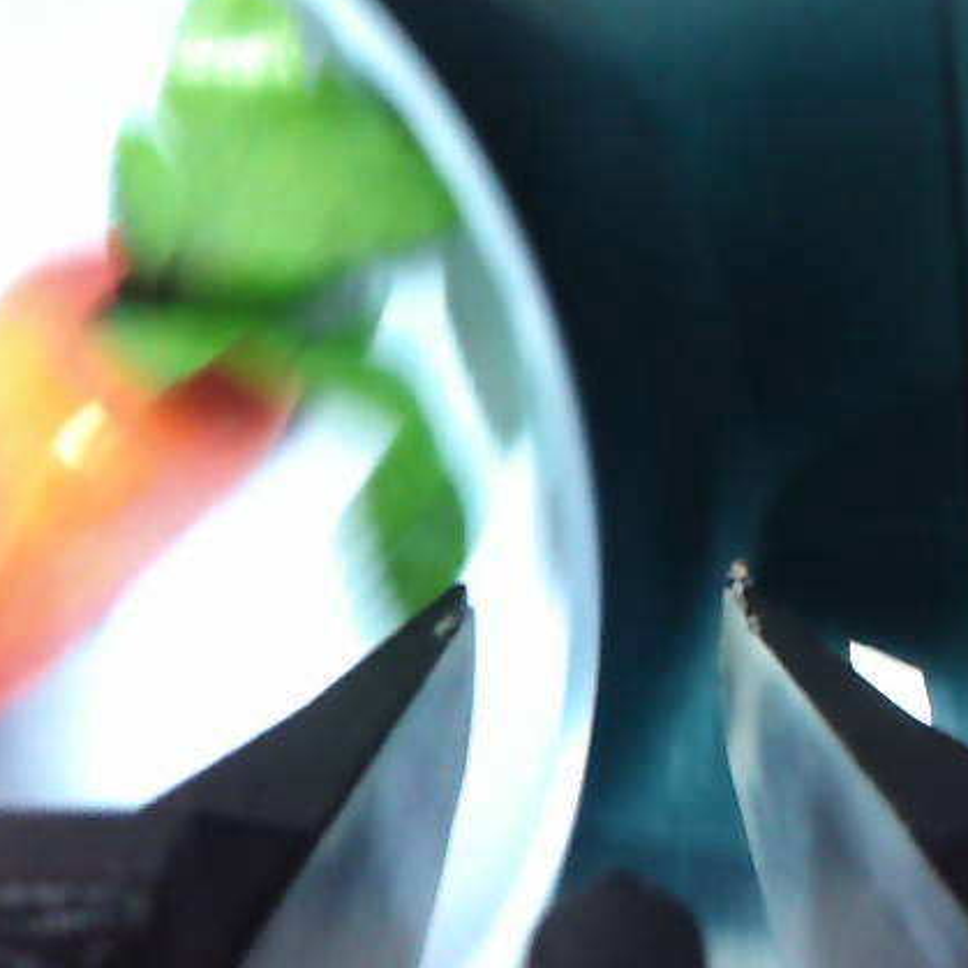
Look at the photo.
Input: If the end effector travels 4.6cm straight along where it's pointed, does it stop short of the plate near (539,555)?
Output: No
